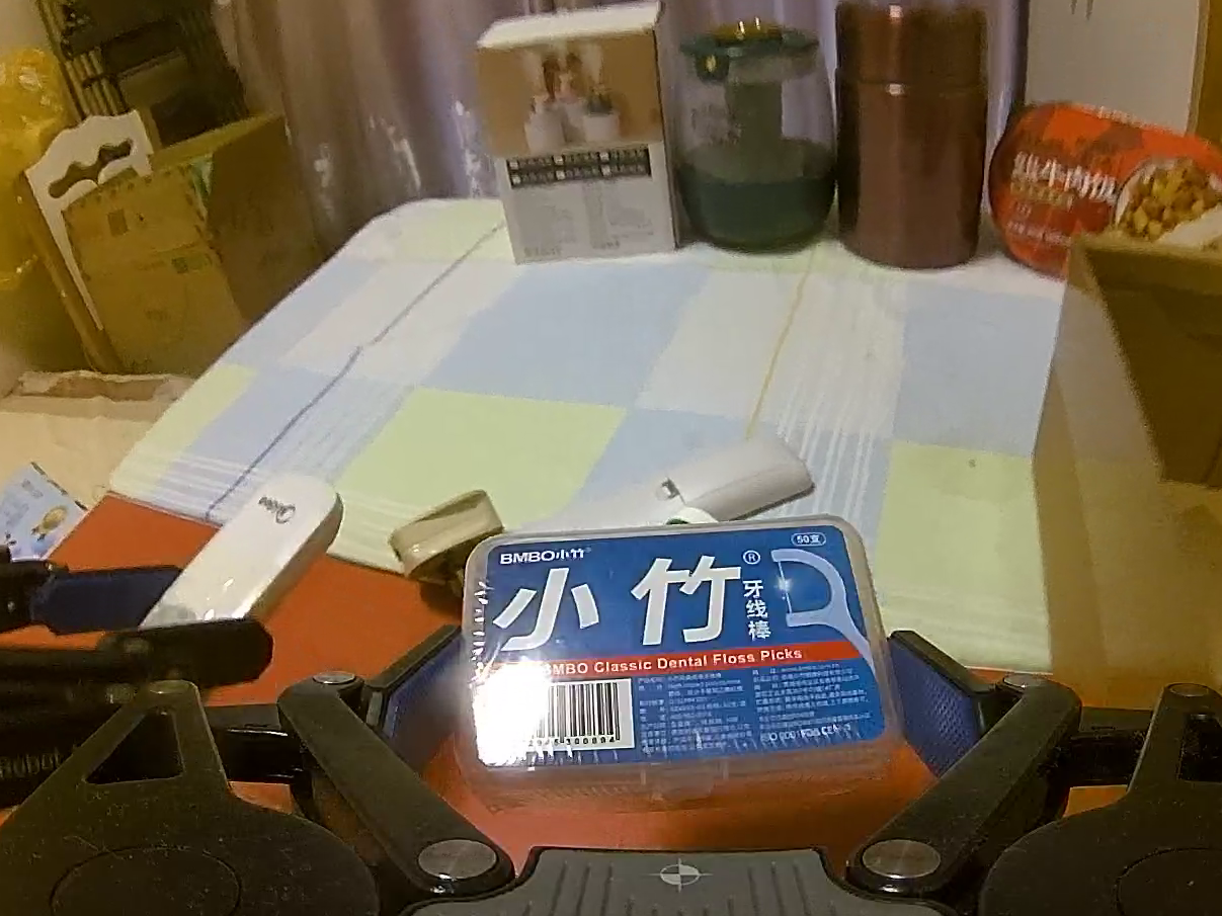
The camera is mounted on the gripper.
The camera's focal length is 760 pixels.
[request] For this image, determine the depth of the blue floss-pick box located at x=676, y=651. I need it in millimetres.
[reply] 123 mm.
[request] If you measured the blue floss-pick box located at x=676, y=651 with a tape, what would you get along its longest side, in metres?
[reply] 0.07 m.
